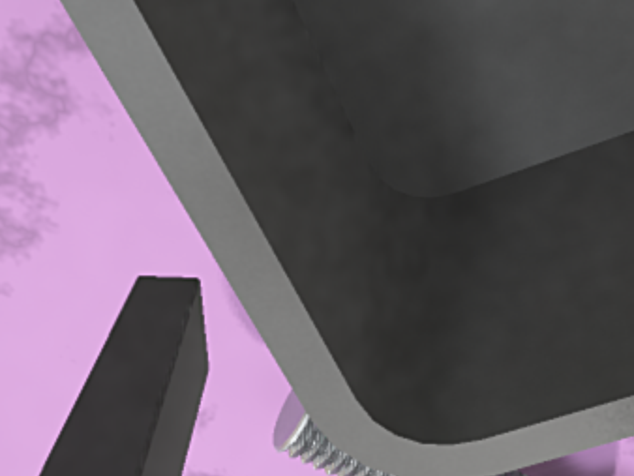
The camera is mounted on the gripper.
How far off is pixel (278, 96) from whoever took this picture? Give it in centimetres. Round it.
approx. 14 cm
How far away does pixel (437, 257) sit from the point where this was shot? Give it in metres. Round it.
approx. 0.17 m
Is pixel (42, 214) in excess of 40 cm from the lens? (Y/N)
N
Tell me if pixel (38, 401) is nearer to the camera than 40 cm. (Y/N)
Y
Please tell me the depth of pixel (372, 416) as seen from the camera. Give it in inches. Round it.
approx. 5 in
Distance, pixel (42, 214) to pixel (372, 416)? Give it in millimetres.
approx. 105 mm
